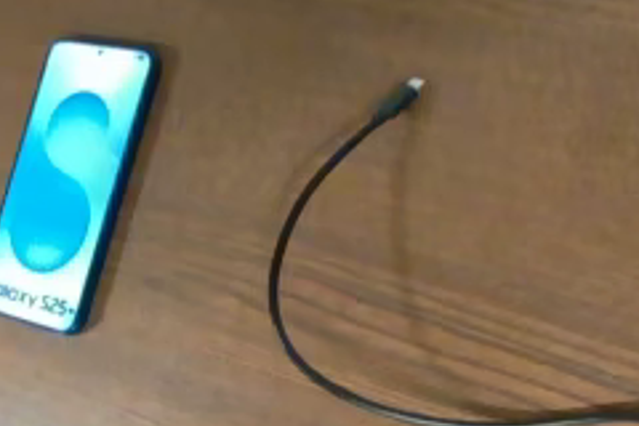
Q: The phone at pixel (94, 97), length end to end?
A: 16 cm
